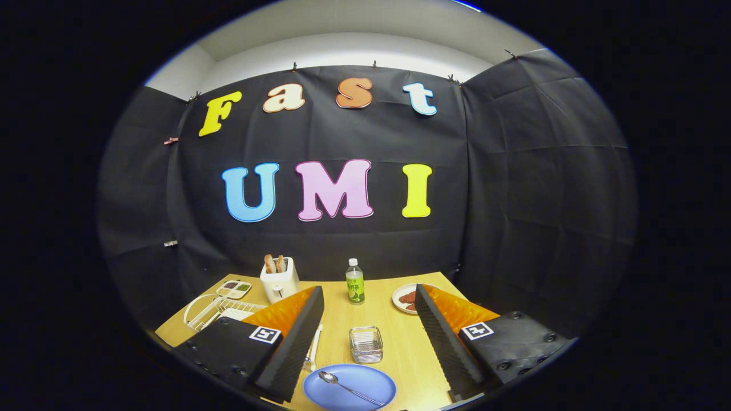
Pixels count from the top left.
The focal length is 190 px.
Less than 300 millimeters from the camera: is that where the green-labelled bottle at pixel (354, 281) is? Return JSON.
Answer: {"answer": false}
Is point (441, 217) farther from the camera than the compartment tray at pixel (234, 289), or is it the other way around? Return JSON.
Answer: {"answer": "point (441, 217)"}
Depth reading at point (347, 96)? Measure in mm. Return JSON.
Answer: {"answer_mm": 791}
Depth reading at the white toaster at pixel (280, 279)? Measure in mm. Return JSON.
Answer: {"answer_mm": 527}
